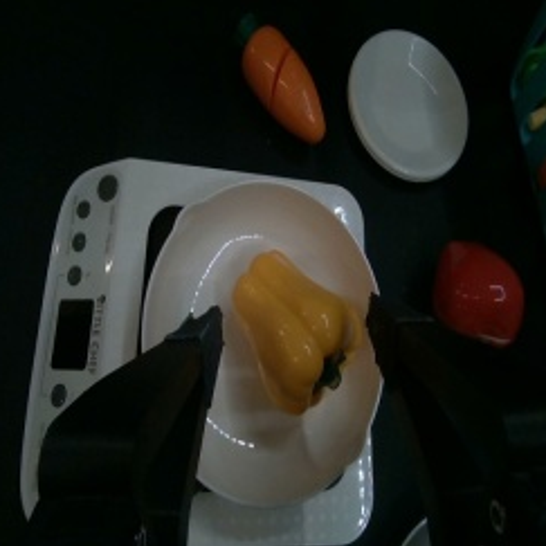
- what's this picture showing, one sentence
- A gripper's view of toy food and dishes on a dark surface, with a yellow pepper in a bowl between the jaws.
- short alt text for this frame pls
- Gripper over toy pepper in bowl
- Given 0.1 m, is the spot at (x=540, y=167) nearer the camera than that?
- No.
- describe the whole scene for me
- A black gripper is reaching over a pale bowl with a yellow toy pepper in it, sitting on a white toy stove labelled Little Chef. A toy carrot and a small white plate are above it, and a shiny red toy is off to the right. The surface underneath is dark and the lighting is dim.
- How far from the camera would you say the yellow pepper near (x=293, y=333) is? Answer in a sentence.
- In this image, the depth of the yellow pepper near (x=293, y=333) is roughly 0.17 m.
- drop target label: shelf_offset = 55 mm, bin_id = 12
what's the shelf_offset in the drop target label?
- The shelf_offset is 55 mm.
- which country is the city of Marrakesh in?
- Marrakesh is in Morocco.
